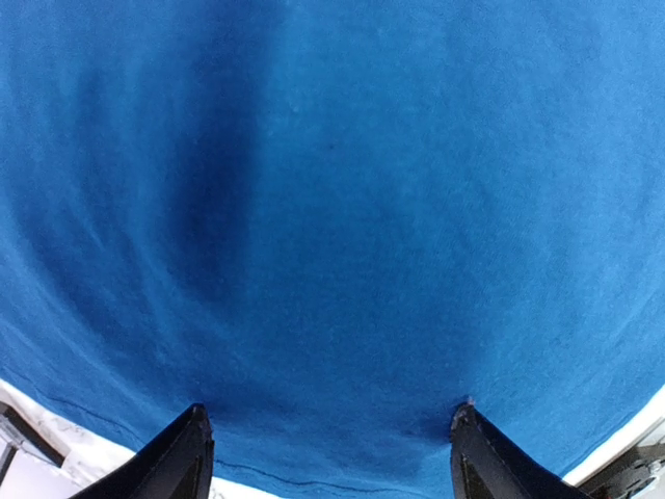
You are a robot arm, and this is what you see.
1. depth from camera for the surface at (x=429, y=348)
7.4 cm
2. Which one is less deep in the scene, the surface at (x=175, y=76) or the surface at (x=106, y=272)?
the surface at (x=175, y=76)
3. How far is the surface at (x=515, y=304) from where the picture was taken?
6.7 cm
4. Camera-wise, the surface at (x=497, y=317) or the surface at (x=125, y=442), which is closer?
the surface at (x=497, y=317)
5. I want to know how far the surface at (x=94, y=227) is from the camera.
6.9 cm
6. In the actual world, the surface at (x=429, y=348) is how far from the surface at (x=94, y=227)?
8.1 cm
